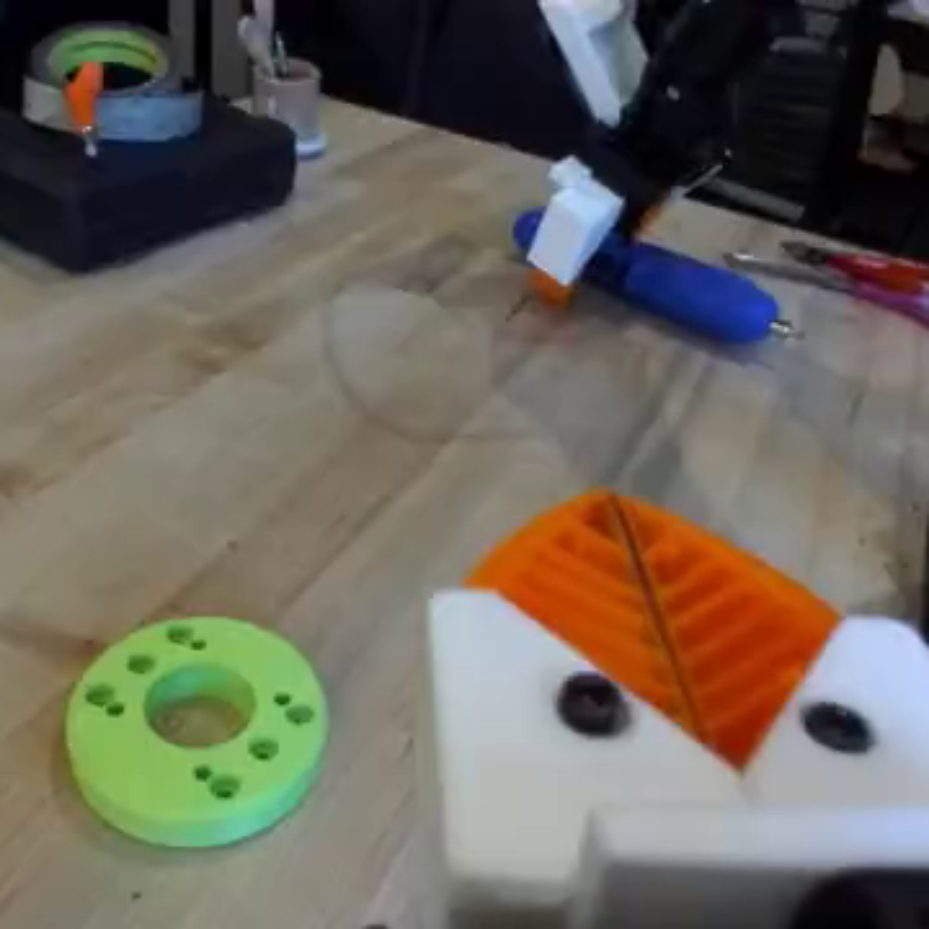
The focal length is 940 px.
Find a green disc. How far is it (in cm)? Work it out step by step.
Position in the image: (194, 713)
Endpoints: (68, 731), (326, 731)
Size in the image = 326 - 68 = 258 px
True size ≈ 8.6 cm
Depth = focal length * true size / size in the image = 940 * 8.6 / 258 = 31.3 cm
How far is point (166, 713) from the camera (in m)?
0.341
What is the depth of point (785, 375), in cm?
63.1
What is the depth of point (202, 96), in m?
0.706
